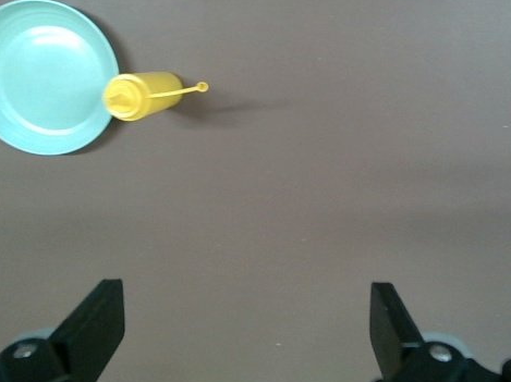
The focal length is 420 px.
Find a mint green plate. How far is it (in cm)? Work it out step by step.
Pixel: (39, 62)
Endpoints: (26, 152), (51, 2)
Apparent size = sqrt((51 - 26)^2 + (152 - 2)^2) = 152 px
True size: about 19.8 cm
Depth = focal length * true size / apparent size = 420 * 19.8 / 152 = 54.7 cm
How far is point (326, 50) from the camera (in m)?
0.546
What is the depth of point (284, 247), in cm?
59.5
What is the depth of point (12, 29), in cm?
53.7
